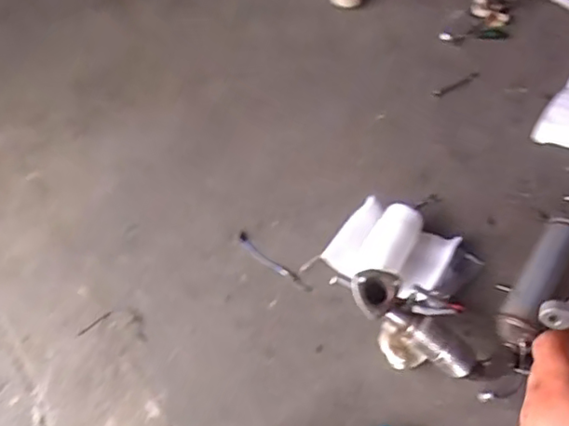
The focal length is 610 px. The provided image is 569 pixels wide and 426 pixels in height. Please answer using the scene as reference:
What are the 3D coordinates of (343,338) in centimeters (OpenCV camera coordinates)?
(14.6, 31.1, 147.6)

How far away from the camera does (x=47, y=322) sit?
161.3cm

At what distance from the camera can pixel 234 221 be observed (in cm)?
176.9

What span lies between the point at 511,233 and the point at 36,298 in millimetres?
1291

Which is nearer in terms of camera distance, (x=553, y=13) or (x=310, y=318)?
(x=310, y=318)

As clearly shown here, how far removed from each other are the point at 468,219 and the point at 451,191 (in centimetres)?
9.9

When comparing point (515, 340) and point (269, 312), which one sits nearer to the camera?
point (515, 340)

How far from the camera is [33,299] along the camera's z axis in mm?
1688

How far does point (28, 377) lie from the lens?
5.090ft

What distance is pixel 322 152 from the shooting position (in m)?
1.761

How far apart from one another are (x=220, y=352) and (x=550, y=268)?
2.716 ft

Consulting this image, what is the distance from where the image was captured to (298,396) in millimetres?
1411

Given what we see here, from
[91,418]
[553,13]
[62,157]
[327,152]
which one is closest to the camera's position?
[91,418]

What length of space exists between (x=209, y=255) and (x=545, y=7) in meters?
1.617

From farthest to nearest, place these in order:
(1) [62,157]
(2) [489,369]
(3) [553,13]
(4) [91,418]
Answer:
(3) [553,13] → (1) [62,157] → (4) [91,418] → (2) [489,369]

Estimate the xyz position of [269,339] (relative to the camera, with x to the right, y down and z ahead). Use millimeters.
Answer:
(-35, 310, 1477)

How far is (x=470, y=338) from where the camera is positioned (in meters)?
1.427

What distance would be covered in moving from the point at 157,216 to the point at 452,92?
0.977 m

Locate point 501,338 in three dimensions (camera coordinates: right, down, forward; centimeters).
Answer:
(52.0, 30.0, 139.4)

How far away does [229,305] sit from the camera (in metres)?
1.530

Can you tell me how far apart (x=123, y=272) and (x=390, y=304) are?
0.727 metres

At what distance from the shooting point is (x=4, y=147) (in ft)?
6.558

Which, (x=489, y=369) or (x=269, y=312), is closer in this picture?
(x=489, y=369)
